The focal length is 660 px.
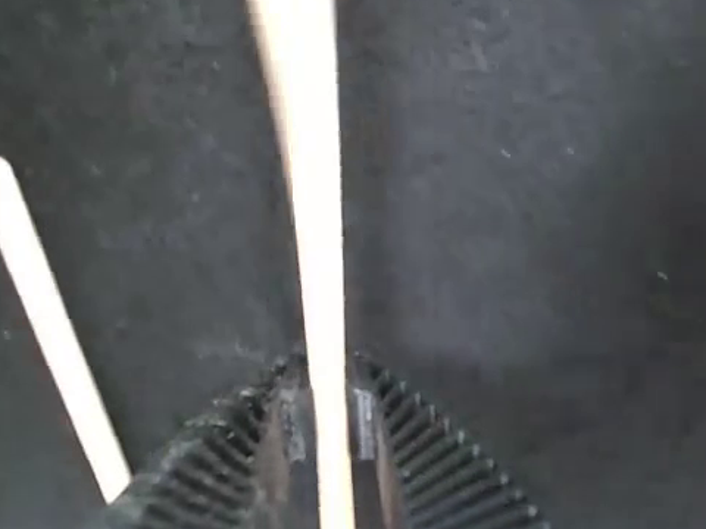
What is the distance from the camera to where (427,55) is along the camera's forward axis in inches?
4.34

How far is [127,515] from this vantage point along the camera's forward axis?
0.09m

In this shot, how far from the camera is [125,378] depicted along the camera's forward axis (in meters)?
0.13

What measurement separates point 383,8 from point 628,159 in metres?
0.05

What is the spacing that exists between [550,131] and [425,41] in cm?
2.7

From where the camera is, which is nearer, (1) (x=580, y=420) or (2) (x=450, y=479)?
(2) (x=450, y=479)

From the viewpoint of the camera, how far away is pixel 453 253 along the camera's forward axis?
0.12m

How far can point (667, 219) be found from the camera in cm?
12.0

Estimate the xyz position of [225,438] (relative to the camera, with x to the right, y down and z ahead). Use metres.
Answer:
(-0.020, 0.027, 0.103)

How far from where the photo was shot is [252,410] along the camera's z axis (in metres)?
0.11

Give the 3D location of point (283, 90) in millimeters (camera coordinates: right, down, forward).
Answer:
(-11, -29, 112)

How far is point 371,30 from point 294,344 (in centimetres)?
5.9

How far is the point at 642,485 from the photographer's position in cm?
14.3

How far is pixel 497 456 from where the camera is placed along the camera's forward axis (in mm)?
140

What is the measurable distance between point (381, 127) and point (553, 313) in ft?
0.16

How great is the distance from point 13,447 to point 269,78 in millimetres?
91

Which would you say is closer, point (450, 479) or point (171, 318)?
point (450, 479)

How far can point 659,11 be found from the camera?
107 mm

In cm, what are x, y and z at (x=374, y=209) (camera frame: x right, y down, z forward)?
(0.4, -1.0, 12.0)

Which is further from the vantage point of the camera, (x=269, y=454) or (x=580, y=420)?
(x=580, y=420)
